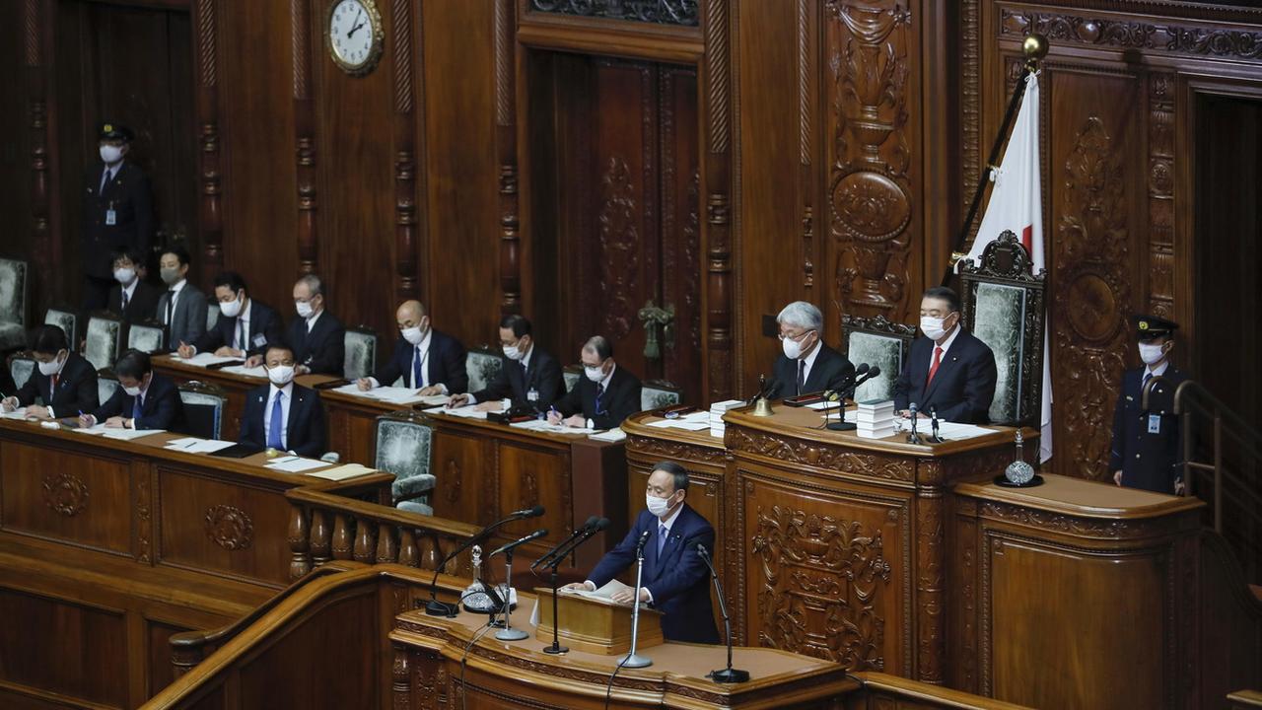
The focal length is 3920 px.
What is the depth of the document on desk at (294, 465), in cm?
1909.0
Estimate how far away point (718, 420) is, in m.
17.82
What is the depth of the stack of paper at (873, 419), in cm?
1506.1
